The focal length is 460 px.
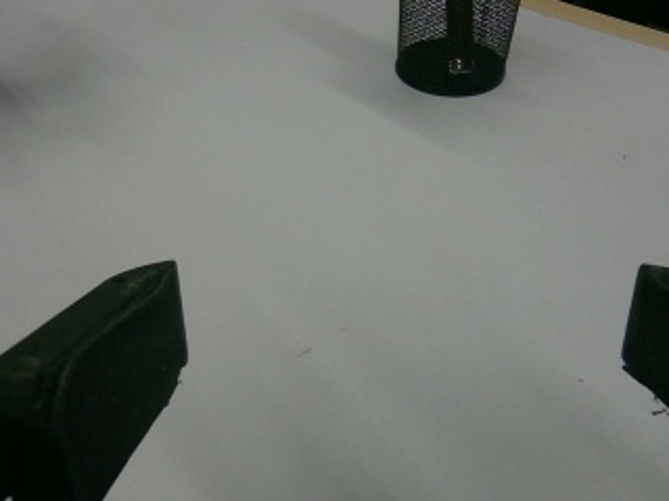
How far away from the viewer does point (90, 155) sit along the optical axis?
0.29 meters

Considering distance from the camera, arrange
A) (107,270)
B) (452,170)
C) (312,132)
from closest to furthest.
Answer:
(107,270) < (452,170) < (312,132)

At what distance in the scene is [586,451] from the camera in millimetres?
156

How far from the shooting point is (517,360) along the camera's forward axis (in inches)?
7.14

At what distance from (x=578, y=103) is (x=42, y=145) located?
359 millimetres

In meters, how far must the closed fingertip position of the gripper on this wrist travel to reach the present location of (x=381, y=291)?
0.10

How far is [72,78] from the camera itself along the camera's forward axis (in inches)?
14.31

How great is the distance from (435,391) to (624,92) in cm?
27.3

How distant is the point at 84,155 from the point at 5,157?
0.165ft

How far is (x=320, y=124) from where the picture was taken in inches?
11.94

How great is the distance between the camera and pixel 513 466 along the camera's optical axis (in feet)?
0.51

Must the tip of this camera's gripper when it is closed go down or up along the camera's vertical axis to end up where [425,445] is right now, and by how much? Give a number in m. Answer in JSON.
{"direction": "down", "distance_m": 0.064}

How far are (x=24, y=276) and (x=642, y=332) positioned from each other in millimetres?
255

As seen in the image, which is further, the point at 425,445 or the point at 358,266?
the point at 358,266

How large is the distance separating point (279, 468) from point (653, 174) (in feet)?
0.83

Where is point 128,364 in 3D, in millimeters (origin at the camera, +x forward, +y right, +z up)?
(69, -30, -17)

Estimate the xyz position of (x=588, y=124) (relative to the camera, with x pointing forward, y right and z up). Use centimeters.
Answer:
(28.7, 16.8, 8.4)

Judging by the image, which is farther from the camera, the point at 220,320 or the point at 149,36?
the point at 149,36

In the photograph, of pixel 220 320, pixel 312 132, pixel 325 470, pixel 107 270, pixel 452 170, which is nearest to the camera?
pixel 325 470

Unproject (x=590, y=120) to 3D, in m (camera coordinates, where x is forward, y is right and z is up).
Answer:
(0.289, 0.170, 0.087)

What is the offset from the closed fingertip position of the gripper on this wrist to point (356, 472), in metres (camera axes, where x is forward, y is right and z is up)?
(0.046, -0.009, -0.071)

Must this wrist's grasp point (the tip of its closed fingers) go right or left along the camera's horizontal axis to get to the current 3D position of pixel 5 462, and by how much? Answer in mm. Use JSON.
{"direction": "left", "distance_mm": 56}

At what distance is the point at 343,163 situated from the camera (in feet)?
0.90

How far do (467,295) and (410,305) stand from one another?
0.03 metres

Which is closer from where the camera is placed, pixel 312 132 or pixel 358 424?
pixel 358 424

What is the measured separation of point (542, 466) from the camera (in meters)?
0.15

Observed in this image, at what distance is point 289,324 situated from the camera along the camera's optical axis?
0.658 ft
